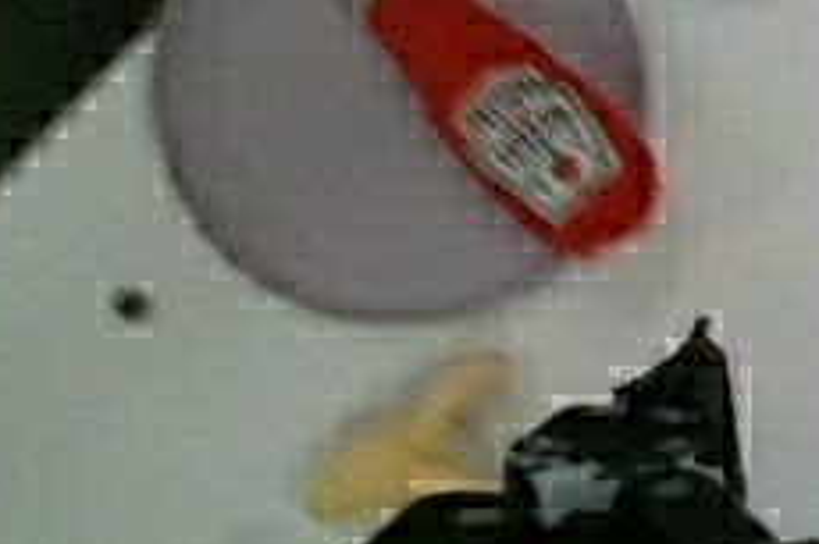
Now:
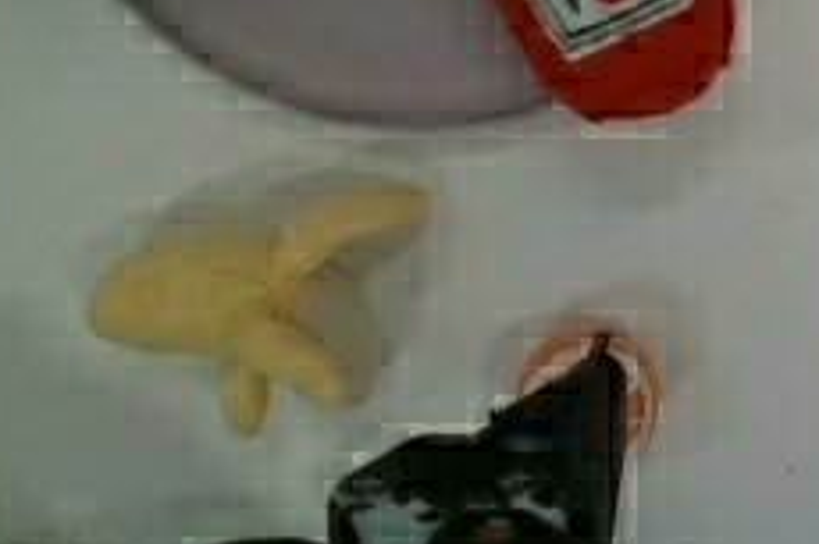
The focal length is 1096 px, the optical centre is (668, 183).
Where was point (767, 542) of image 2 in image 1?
[808, 284]
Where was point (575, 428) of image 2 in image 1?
on the gripper
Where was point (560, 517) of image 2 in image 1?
on the gripper
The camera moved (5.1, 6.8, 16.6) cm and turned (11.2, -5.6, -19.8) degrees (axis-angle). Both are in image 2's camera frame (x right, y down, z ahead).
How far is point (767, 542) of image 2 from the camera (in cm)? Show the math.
Same point in image 1: (808, 284)
Lens distortion: small
Corrected for the turn = (808, 284) rotated by (-11.2, 5.6, 19.8) degrees = (842, 570)
Disparity in x = 842 - 767 = 75 px
Pixels from centre = 842 - 668 = 174 px
Depth = (focal length * move right - pixels from centre * move ahead) / disparity = (1096 * 5.1 - 174 * 16.6) / 75 = (5589.6 - 2888.4) / 75 = 2701.2 / 75 = 36.0 cm
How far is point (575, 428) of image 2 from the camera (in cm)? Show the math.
Same point in image 1: it moves with the camera, so can't triangulate
Depth ~ 12.5 cm
